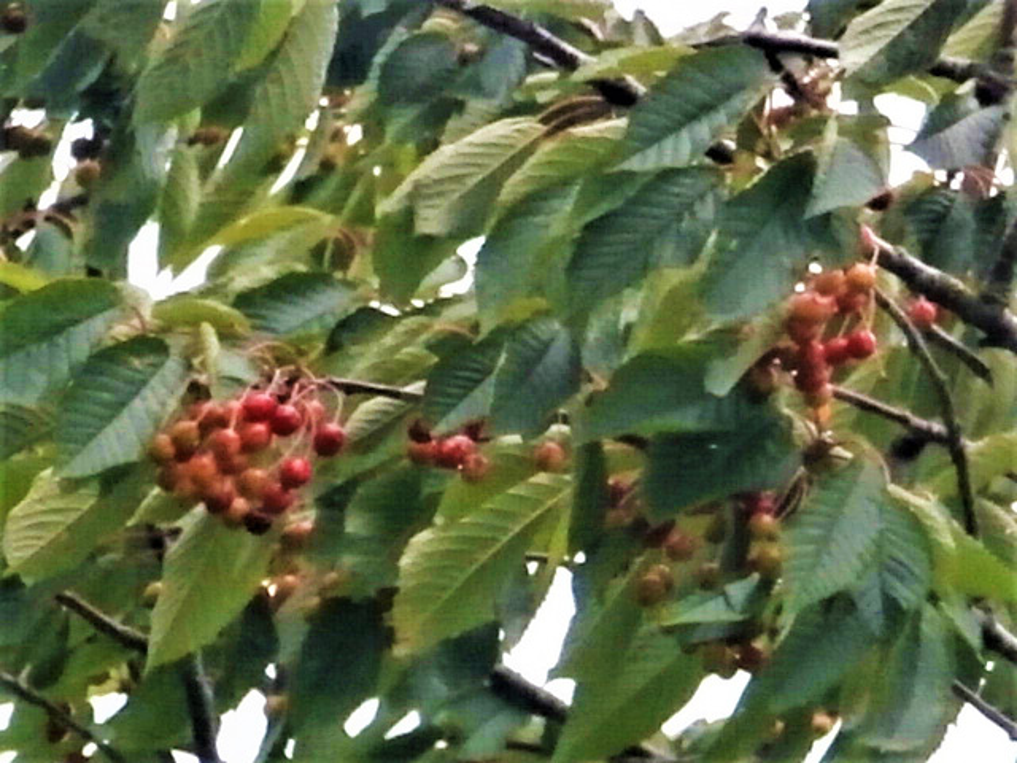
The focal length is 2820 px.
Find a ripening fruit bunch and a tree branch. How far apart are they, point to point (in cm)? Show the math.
Ripening fruit bunch: at (247, 453), depth ≈ 105.7 cm
Tree branch: at (943, 404), depth ≈ 113.5 cm
Gap across the image ≈ 27.3 cm
Depth gap = 113.5 − 105.7 = 7.8 cm
Straight-line distance = √(gap across the image² + depth gap²) = √(27.3² + 7.8²) = 28.4 cm
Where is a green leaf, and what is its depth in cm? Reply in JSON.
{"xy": [666, 398], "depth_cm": 103.5}
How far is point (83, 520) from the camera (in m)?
1.08
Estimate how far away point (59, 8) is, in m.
1.07
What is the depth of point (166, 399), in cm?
102.1
